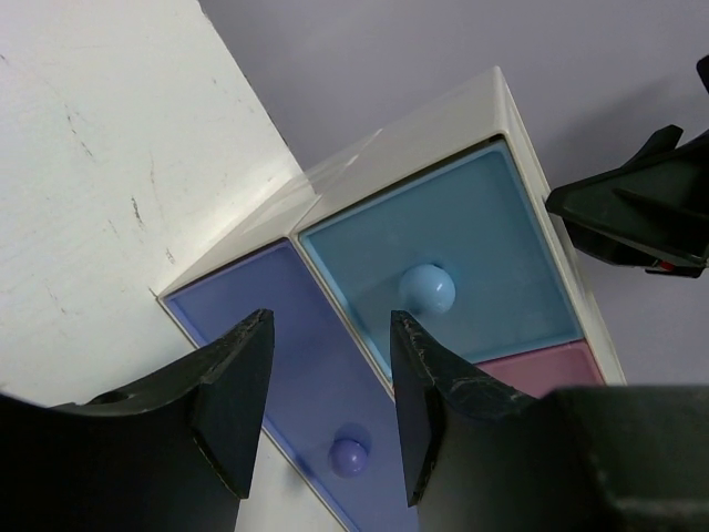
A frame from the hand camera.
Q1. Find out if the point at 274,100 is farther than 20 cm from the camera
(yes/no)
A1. yes

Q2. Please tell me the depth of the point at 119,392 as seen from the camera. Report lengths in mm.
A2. 78

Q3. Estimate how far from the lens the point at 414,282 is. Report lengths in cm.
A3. 15.8

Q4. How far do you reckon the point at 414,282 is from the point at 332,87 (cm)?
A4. 27.2

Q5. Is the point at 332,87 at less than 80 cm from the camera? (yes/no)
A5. yes

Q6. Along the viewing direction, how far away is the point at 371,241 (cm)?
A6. 16.1

